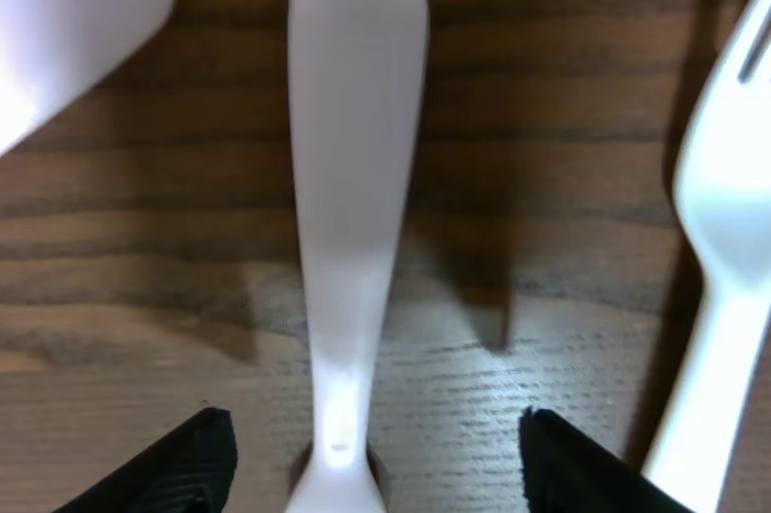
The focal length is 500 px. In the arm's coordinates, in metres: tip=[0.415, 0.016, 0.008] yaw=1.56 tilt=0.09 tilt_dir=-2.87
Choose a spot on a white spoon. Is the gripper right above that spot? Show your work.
White spoon: at (34, 38)
Going straight down, the gripper lands at: (369, 386)
Offset right in the picture ~ -0.057 m
Offset up in the picture ~ 0.070 m
Picture right, in the arm's axes = (cos(yaw), sin(yaw)) = (cos(1.56), sin(1.56)) = (0.011, 1.000)
Picture up, in the arm's axes = (-sin(yaw), cos(yaw)) = (-1.000, 0.011)
Move = offset right * picture right + offset up * picture up = -0.057 * (0.011, 1.000) + 0.070 * (-1.000, 0.011) = (-0.071, -0.056) m
New position = tip + move = (0.415, 0.016) + (-0.071, -0.056) = (0.344, -0.040) m
Distance to move = sqrt((-0.071)**2 + (-0.056)**2) = 0.090 m
Lined up (within 0.02 m)? 0.090 >= 0.02, so no
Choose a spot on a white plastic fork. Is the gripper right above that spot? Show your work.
White plastic fork: at (770, 122)
Going straight down, the gripper lands at: (369, 386)
Offset right in the picture ~ 0.068 m
Offset up in the picture ~ 0.059 m
Picture right, in the arm's axes = (cos(yaw), sin(yaw)) = (cos(1.56), sin(1.56)) = (0.011, 1.000)
Picture up, in the arm's axes = (-sin(yaw), cos(yaw)) = (-1.000, 0.011)
Move = offset right * picture right + offset up * picture up = 0.068 * (0.011, 1.000) + 0.059 * (-1.000, 0.011) = (-0.058, 0.069) m
New position = tip + move = (0.415, 0.016) + (-0.058, 0.069) = (0.357, 0.085) m
Distance to move = sqrt((-0.058)**2 + 0.069**2) = 0.090 m
Lined up (within 0.02 m)? 0.090 >= 0.02, so no
